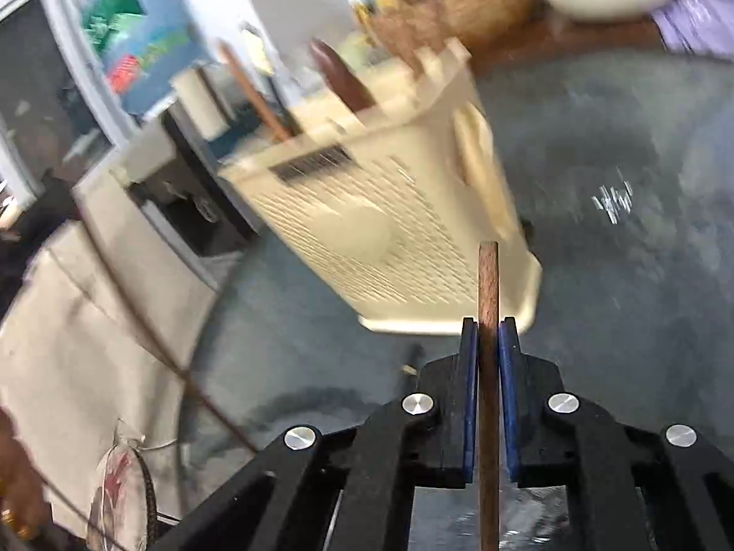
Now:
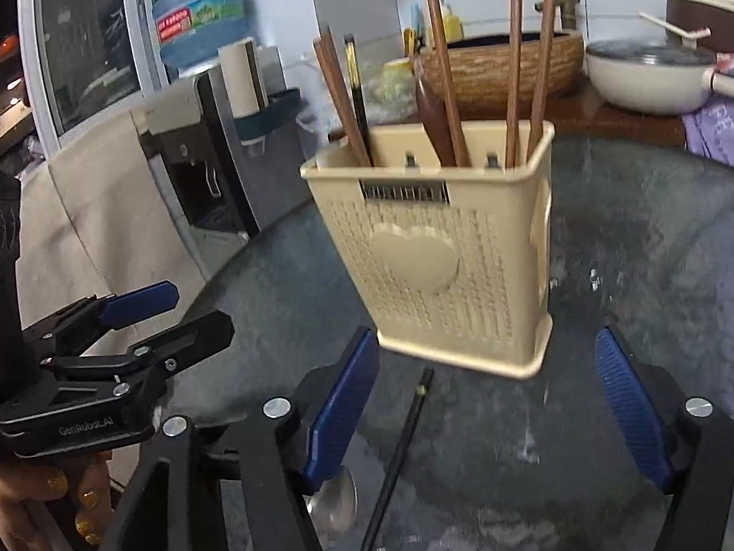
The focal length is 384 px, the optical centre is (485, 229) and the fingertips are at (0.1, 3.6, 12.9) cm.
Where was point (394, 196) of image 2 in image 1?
[300, 173]
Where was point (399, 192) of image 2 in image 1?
[302, 168]
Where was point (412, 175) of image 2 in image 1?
[308, 146]
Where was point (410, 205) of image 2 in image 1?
[318, 178]
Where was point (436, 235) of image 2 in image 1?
[360, 201]
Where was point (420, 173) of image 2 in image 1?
[314, 141]
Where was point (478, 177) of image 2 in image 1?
[373, 128]
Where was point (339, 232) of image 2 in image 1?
[277, 225]
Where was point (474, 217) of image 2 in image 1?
[384, 171]
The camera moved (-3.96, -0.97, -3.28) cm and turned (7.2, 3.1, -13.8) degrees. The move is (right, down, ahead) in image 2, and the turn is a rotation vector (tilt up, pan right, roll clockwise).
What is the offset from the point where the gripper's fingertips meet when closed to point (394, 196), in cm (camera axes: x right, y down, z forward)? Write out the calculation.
Same point in image 1: (300, 173)
Lens distortion: too large to triangulate
Estimated depth ≈ 19.5 cm
Right of the camera = (x - centre x) · depth / focal length = (394 - 485) · 19.5 / 384 = -4.6 cm
Down from the camera = (y - centre y) · depth / focal length = (196 - 229) · 19.5 / 384 = -1.7 cm
Offset = (right, down, depth) - fingertips = (-4.6, -1.7, 19.5) - (0.1, 3.6, 12.9) = (-4.7, -5.3, 6.6) cm
Would closing now pinch that exact spot? no
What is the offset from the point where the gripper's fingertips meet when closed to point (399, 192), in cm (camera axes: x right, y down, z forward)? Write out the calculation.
Same point in image 1: (302, 168)
Lens distortion: too large to triangulate
Estimated depth ≈ 19.3 cm
Right of the camera = (x - centre x) · depth / focal length = (399 - 485) · 19.3 / 384 = -4.3 cm
Down from the camera = (y - centre y) · depth / focal length = (192 - 229) · 19.3 / 384 = -1.9 cm
Offset = (right, down, depth) - fingertips = (-4.3, -1.9, 19.3) - (0.1, 3.6, 12.9) = (-4.4, -5.5, 6.4) cm
Would closing now pinch that exact spot? no
